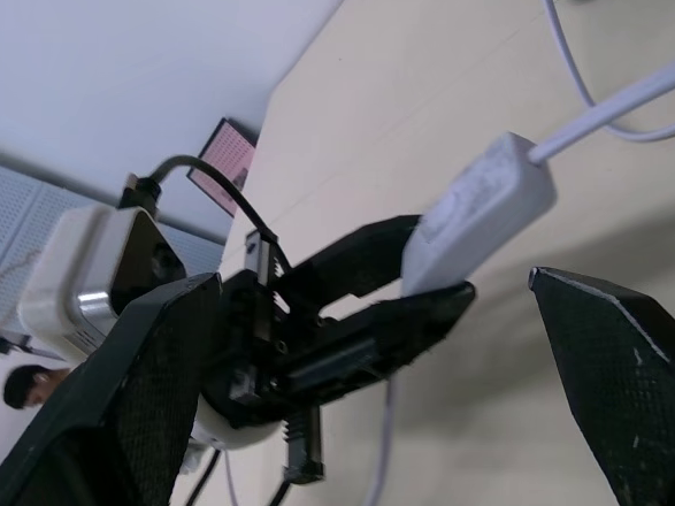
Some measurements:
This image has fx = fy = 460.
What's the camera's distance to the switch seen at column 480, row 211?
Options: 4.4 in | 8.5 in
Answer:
4.4 in
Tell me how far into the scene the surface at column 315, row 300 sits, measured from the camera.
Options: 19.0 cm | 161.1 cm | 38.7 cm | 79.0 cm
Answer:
19.0 cm
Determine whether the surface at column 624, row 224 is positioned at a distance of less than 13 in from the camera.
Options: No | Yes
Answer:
Yes
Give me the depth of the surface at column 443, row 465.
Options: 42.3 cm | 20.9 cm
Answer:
20.9 cm
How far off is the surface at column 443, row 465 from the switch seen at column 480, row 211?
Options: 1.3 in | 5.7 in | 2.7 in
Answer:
5.7 in
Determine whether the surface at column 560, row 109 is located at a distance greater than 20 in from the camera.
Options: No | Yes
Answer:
No
